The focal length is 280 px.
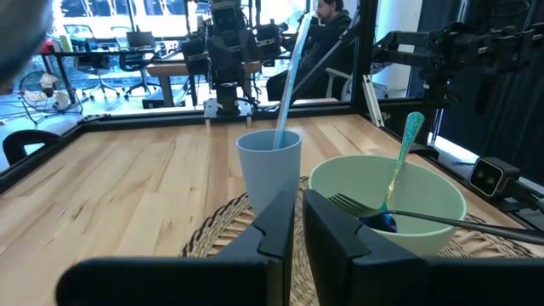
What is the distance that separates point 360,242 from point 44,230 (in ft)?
1.468

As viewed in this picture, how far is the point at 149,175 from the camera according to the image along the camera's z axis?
19.47 inches

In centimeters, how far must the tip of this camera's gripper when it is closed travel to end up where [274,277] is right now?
7.0

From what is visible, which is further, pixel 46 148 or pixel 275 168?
pixel 46 148

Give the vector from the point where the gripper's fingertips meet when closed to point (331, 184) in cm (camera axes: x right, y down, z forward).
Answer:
(6.2, 1.8, 23.9)

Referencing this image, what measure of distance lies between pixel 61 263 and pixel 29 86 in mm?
4796

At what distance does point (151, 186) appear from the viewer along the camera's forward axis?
0.457 m

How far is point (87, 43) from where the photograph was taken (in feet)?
12.772

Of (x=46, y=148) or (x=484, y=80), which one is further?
(x=484, y=80)

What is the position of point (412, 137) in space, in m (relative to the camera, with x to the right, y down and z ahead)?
(0.180, -0.024, 0.356)

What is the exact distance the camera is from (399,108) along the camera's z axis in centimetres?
80.6

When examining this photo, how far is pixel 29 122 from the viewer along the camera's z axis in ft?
11.224

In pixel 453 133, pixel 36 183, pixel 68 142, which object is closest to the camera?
pixel 36 183

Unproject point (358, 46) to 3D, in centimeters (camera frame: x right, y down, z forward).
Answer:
(22.1, -28.6, 71.7)

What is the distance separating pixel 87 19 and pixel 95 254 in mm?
4709

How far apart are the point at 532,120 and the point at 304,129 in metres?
2.070

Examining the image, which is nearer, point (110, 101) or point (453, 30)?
point (453, 30)

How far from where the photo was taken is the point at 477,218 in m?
0.366

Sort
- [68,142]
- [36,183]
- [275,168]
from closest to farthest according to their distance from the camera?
[275,168]
[36,183]
[68,142]

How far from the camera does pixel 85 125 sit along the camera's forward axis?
2.318ft

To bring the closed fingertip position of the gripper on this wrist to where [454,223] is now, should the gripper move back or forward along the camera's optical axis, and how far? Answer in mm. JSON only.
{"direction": "forward", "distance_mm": 125}

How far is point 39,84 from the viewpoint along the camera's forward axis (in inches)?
149.58

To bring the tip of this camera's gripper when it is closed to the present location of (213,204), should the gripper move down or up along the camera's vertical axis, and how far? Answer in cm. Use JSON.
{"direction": "down", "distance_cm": 5.3}

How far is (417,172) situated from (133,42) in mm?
4510

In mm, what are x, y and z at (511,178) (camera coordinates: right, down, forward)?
(325, 30, 372)

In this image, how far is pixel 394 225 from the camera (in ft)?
0.984

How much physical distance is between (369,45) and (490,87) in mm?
320
